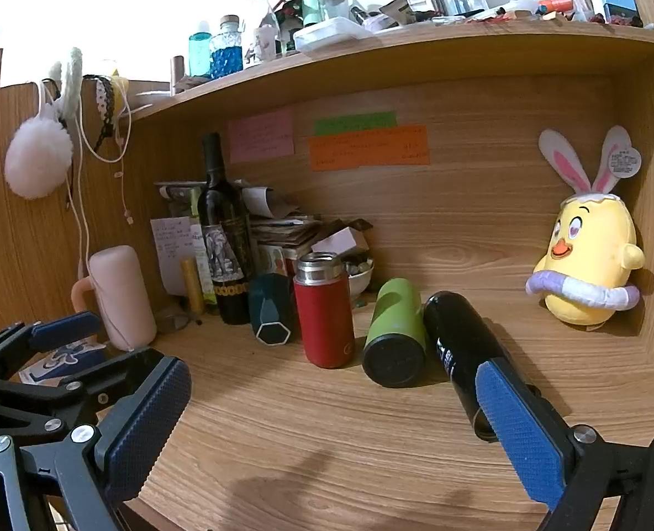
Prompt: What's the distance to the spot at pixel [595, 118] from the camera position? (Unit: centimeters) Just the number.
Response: 36.7

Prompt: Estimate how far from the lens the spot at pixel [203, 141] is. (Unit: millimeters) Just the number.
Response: 460

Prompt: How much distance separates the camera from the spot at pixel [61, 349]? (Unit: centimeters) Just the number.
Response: 39.7

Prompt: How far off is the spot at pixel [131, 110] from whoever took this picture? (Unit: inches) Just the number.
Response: 18.1

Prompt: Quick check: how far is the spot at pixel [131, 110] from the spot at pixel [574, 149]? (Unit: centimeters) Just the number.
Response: 71.7

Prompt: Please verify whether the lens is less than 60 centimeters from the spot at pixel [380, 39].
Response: Yes.

